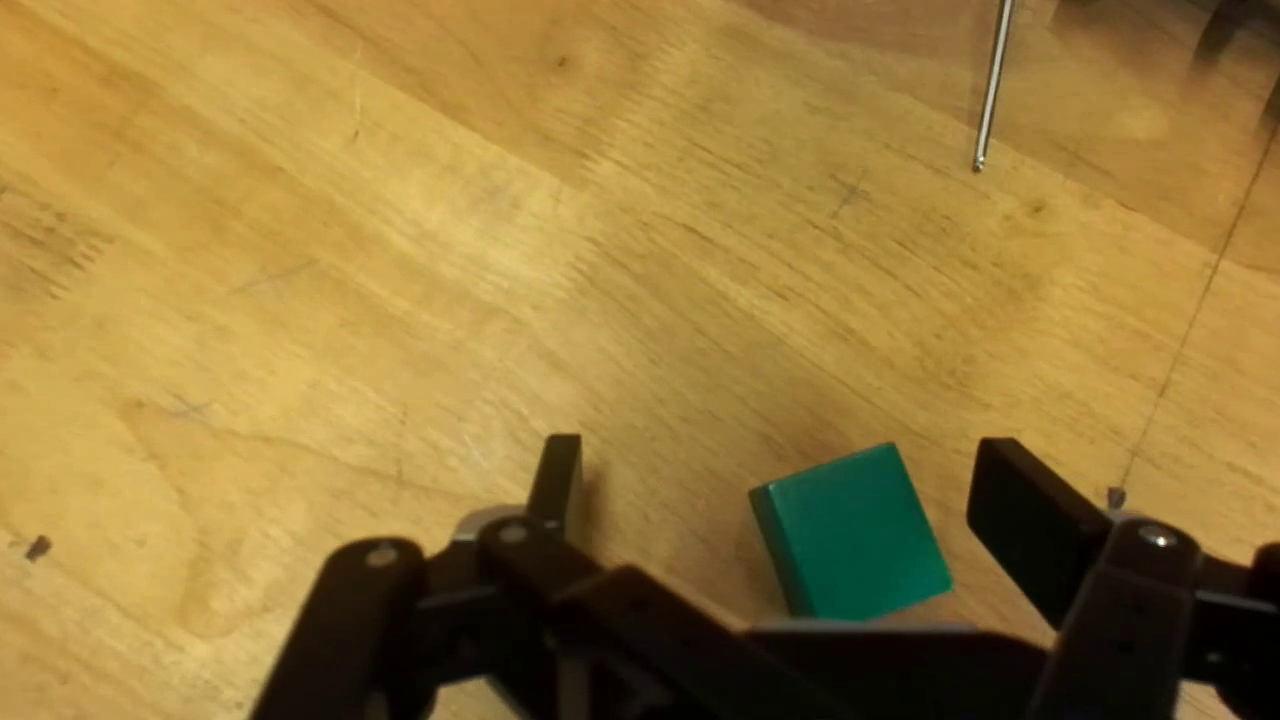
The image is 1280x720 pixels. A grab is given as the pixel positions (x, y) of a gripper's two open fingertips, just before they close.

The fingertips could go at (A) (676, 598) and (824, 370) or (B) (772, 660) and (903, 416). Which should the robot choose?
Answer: B

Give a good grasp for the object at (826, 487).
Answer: [[730, 575], [941, 500]]

